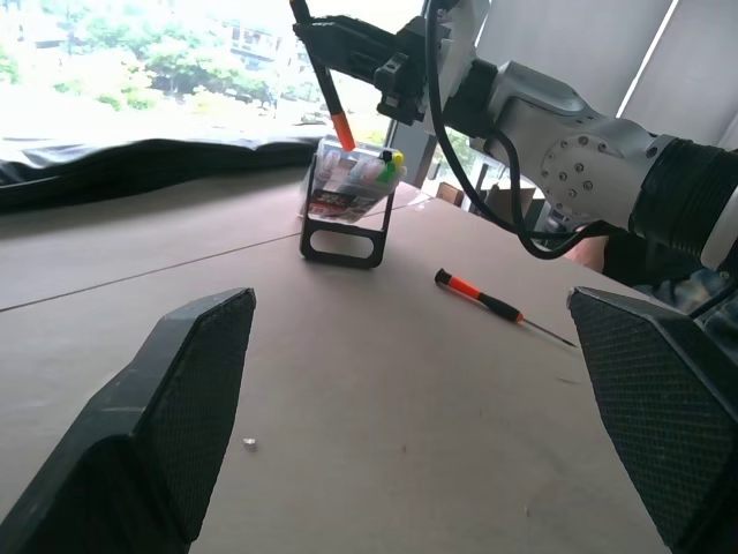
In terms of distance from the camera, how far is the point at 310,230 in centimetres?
39.7

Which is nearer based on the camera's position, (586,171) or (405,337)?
(586,171)

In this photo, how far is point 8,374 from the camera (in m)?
0.213

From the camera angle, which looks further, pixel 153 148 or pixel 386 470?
pixel 153 148

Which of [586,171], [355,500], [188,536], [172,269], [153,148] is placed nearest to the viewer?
[188,536]

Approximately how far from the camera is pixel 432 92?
26.1 centimetres

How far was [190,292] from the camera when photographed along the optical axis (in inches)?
12.34

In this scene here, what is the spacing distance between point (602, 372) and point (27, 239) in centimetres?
36.0

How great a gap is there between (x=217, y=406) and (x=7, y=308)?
246 mm

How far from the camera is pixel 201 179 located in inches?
18.94

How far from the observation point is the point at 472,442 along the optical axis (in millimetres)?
261

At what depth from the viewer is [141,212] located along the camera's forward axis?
0.386 metres

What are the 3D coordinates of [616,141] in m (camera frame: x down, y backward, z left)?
(-0.076, -0.259, -0.140)

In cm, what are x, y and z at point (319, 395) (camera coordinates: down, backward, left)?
(6.9, -26.1, 2.9)

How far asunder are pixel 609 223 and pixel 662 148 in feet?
0.167

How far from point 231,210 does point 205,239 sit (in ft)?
0.230

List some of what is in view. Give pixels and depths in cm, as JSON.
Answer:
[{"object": "pen holder", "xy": [353, 191], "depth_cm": 39.6}]

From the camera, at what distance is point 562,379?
0.347m
